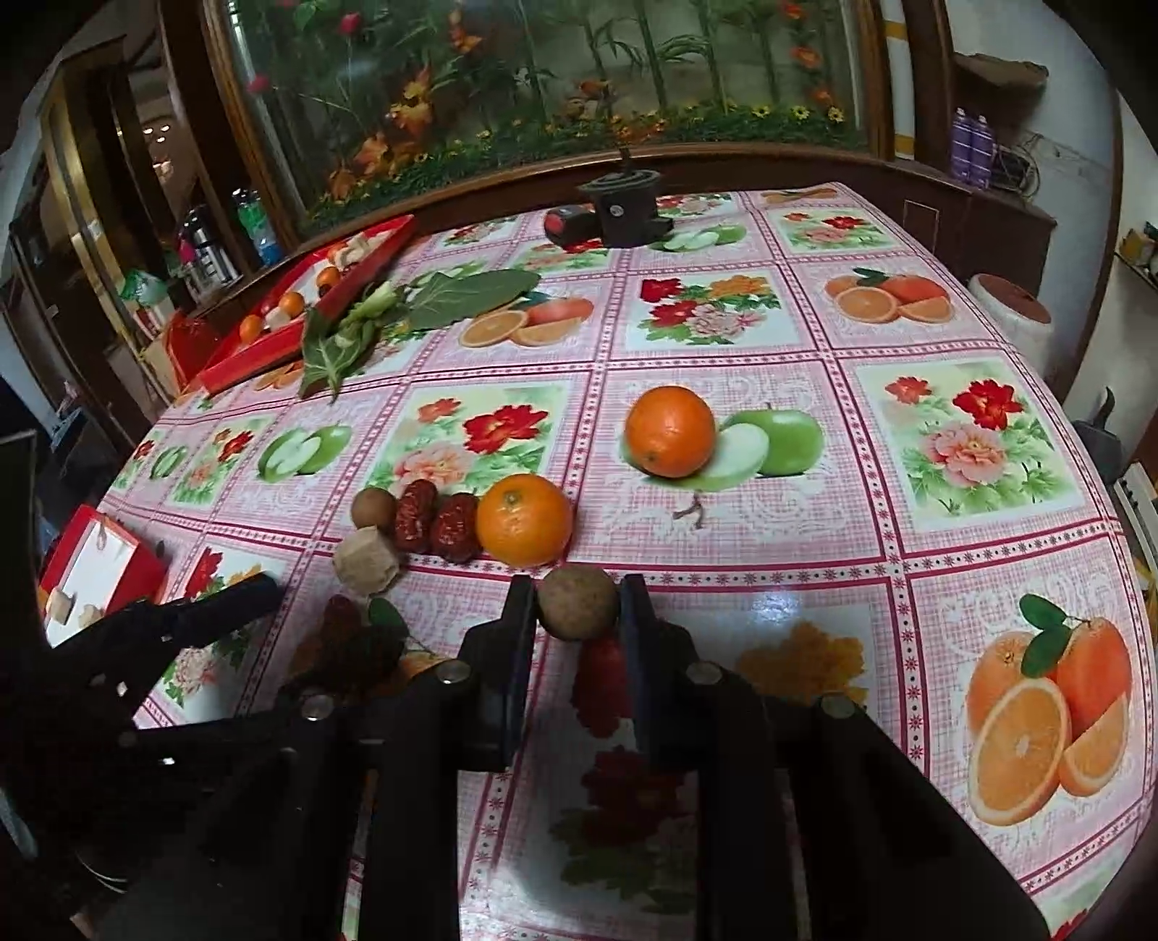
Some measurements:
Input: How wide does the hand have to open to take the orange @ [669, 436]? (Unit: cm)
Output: About 3 centimeters.
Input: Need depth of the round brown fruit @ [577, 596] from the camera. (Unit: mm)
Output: About 109 millimeters.
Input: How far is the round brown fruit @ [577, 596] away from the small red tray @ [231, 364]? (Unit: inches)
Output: About 18 inches.
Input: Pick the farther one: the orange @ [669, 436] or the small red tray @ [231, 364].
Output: The small red tray.
